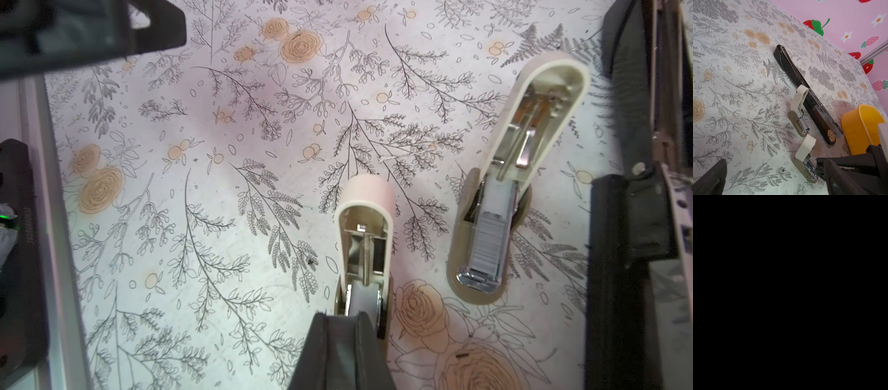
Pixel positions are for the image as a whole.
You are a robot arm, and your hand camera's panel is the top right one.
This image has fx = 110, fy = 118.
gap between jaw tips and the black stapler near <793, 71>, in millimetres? 241 mm
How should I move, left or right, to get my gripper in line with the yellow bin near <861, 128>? right
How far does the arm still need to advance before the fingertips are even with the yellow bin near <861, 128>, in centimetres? 16.3 cm
